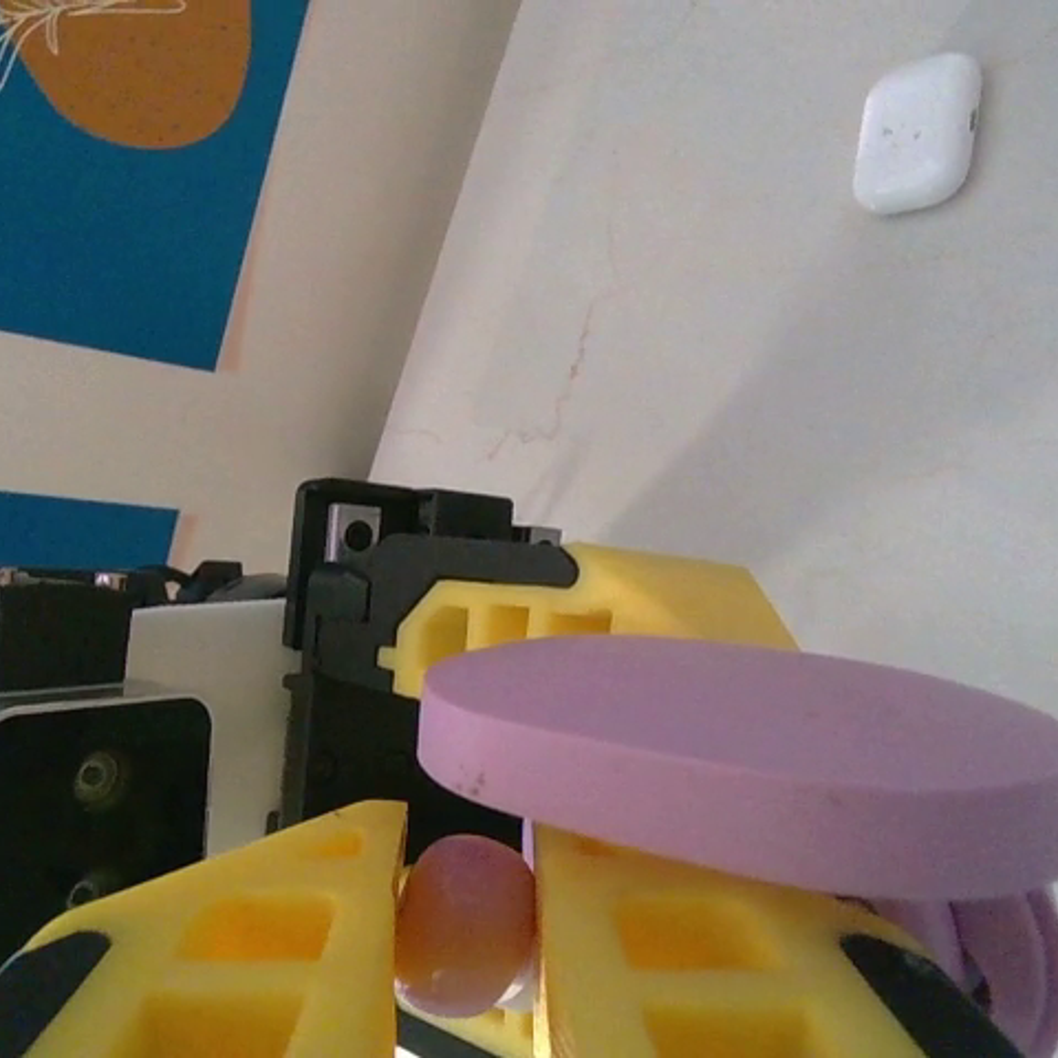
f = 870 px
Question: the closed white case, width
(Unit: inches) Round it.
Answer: around 2 inches

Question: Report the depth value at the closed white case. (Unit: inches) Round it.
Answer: around 13 inches

